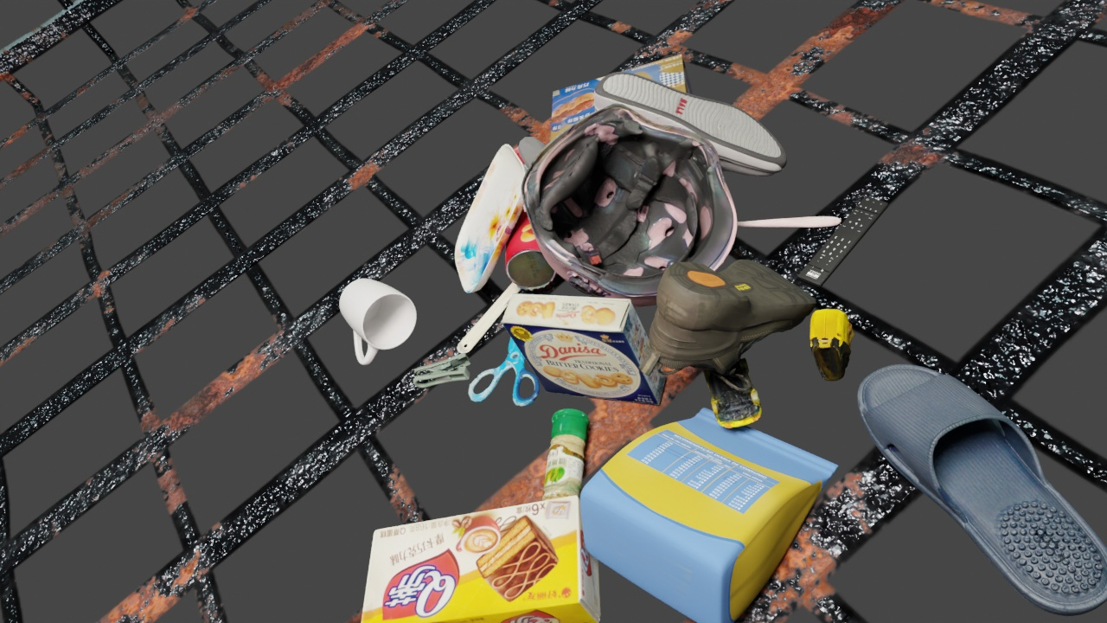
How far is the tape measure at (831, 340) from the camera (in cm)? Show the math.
Edges: (832, 308), (832, 381)
True span ≈ 7.4 cm
Apparent span = 381 - 308 = 73 px
Focal length ≈ 790 px
Depth = focal length · true span / apparent span = 790 · 7.4 / 73 = 80.1 cm
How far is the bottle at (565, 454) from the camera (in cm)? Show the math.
Edges: (571, 408), (561, 497)
True span ≈ 9.6 cm
Apparent span = √((571 - 561)² + (497 - 408)²) = 90 px
Depth = focal length · true span / apparent span = 790 · 9.6 / 90 = 84.3 cm
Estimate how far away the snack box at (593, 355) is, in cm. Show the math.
Edges: (504, 327), (649, 343)
True span ≈ 15.9 cm
Apparent span = √((649 - 504)² + (343 - 327)²) = 146 px
Depth = focal length · true span / apparent span = 790 · 15.9 / 146 = 86.0 cm
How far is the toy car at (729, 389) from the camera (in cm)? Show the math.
Edges: (736, 362), (756, 421)
True span ≈ 6.6 cm
Apparent span = √((756 - 736)² + (421 - 362)²) = 62 px
Depth = focal length · true span / apparent span = 790 · 6.6 / 62 = 84.1 cm
